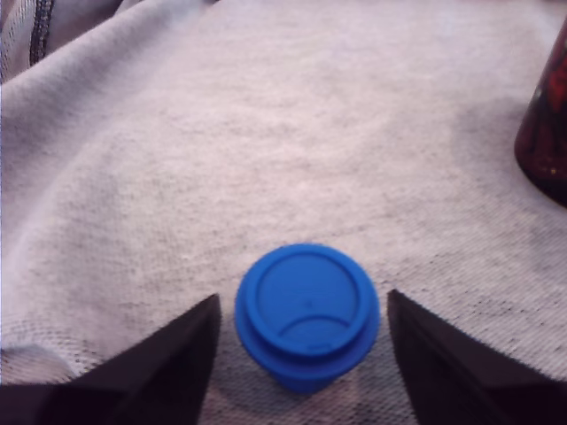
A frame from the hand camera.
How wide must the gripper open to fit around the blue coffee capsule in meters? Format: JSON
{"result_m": 0.034}
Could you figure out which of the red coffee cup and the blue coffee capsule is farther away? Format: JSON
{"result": "red coffee cup"}
